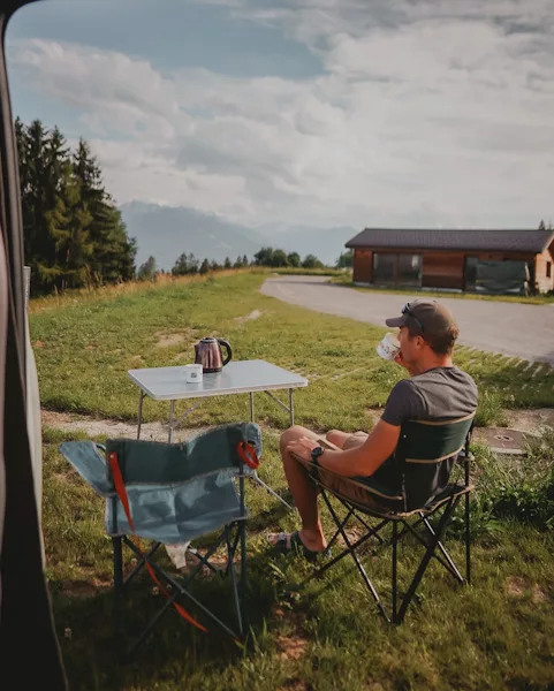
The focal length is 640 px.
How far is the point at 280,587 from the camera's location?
3.31 meters

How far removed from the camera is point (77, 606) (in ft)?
10.4

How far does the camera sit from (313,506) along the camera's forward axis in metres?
3.56

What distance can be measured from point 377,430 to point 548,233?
103 feet

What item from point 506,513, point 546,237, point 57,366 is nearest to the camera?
point 506,513

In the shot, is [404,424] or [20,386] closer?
[20,386]

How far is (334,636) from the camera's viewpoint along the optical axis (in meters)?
2.91

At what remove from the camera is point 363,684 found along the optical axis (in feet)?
8.50

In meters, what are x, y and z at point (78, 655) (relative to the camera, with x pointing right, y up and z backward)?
(-0.86, -1.35, -2.76)

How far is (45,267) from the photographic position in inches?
1656

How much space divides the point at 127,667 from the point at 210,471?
879mm

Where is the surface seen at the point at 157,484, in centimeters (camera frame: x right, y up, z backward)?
(-54, -63, -289)

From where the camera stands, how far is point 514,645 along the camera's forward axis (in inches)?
113

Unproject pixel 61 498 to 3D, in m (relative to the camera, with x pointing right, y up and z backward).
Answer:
(-1.53, -1.09, -4.54)

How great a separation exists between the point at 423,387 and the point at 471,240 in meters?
31.2

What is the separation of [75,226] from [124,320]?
32.4 m

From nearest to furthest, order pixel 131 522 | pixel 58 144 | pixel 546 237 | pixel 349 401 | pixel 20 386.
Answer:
pixel 20 386
pixel 131 522
pixel 349 401
pixel 546 237
pixel 58 144

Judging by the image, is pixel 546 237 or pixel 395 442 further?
pixel 546 237

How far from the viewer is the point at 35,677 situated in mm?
2238

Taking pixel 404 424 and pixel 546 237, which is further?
pixel 546 237

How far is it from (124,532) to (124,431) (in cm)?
388

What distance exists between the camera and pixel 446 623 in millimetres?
3029

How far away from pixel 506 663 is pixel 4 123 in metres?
2.97
